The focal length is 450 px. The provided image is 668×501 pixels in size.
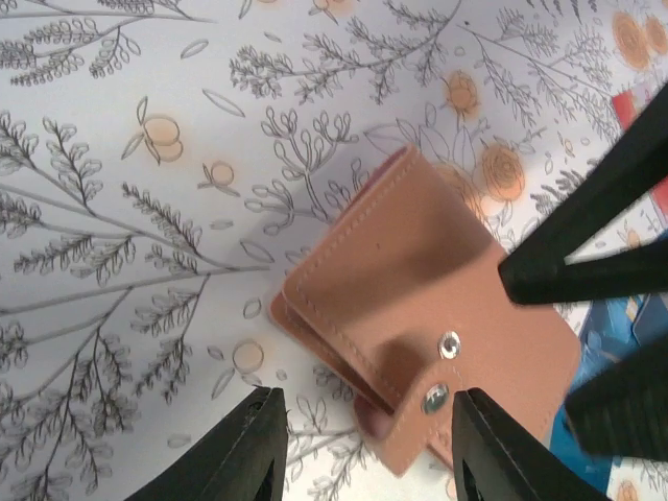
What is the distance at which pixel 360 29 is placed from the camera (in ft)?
0.57

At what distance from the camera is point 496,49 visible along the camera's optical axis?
0.21 metres

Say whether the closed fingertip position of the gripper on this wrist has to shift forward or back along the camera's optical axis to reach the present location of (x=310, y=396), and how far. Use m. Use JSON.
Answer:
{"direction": "forward", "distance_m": 0.045}

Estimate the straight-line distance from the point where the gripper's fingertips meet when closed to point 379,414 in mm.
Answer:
48

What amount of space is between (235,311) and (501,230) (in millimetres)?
119

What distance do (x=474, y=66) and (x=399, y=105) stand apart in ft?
0.17

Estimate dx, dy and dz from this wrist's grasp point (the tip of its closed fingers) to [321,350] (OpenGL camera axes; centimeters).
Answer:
(-1.1, 0.5, -3.9)

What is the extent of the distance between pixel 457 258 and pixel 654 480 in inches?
6.84

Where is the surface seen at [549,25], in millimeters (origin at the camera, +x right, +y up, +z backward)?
(118, 123, -237)

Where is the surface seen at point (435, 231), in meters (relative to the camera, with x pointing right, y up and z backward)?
(0.033, 0.006, -0.145)

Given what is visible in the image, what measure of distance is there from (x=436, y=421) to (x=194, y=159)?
104mm

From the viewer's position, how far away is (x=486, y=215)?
189mm

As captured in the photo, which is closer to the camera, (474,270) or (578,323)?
(474,270)

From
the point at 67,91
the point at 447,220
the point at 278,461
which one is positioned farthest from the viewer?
the point at 447,220

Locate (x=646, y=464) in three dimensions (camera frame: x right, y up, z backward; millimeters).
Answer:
(154, -106, -211)

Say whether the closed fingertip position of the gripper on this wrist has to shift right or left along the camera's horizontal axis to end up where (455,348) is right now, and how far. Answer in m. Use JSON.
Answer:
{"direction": "right", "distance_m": 0.030}

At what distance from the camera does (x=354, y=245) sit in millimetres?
130

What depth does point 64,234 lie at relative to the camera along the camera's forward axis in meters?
0.12

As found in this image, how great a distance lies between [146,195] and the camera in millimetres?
128

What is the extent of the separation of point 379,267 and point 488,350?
0.160ft

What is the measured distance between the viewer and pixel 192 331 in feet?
0.42

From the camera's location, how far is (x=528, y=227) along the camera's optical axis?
200mm

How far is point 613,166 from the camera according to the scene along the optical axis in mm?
106

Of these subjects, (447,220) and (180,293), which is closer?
(180,293)

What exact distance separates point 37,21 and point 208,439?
11.9cm

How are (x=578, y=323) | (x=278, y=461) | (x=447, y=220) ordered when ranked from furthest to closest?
1. (x=578, y=323)
2. (x=447, y=220)
3. (x=278, y=461)
